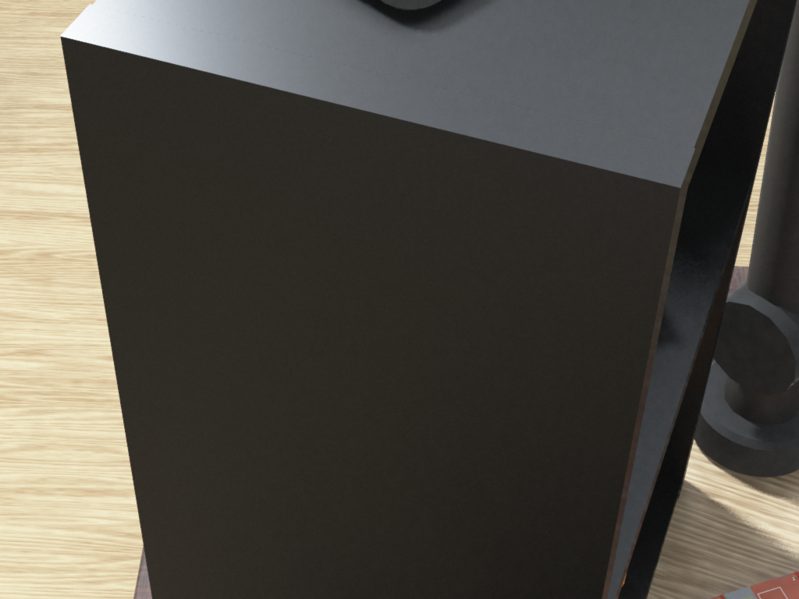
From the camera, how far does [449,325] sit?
0.473 metres

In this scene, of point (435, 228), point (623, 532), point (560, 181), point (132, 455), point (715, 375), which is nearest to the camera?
point (560, 181)

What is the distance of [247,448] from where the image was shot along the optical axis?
1.817 ft

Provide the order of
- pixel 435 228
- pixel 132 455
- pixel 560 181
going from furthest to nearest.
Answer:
1. pixel 132 455
2. pixel 435 228
3. pixel 560 181

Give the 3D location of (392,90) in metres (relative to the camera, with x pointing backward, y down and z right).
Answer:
(-0.435, -0.059, -0.002)

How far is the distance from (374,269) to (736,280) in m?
0.740

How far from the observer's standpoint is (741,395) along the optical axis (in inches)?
39.51

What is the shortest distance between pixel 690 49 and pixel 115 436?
1.800m

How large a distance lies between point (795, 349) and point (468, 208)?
0.545 m

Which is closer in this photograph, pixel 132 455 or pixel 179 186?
pixel 179 186

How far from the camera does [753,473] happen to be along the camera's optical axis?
101.7 centimetres

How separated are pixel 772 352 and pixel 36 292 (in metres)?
1.627

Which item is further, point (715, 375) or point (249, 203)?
point (715, 375)

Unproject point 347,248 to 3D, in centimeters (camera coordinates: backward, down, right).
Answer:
(-46.7, -1.5, -1.6)

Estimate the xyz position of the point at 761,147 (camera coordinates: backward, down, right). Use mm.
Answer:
(-810, -80, 190)

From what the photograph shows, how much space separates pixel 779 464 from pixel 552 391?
575mm

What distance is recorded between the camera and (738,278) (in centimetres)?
116.2

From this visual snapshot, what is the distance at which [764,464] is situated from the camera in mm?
1009

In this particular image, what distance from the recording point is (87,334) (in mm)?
2306

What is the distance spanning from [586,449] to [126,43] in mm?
189

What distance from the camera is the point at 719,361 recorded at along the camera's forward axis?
0.985 meters

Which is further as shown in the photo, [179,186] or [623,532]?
[623,532]

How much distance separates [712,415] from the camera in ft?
3.330
